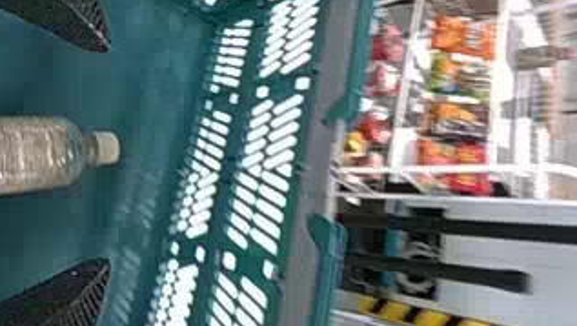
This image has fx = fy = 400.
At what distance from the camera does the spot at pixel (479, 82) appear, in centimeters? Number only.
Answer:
136.4
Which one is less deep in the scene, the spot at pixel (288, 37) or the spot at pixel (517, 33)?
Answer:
spot at pixel (288, 37)
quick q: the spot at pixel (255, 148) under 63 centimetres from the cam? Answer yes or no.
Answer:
yes
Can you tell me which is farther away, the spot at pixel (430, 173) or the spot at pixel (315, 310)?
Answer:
spot at pixel (430, 173)
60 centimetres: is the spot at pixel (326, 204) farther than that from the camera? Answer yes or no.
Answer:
no
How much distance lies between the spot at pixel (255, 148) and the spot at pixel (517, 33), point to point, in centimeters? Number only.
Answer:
120.5
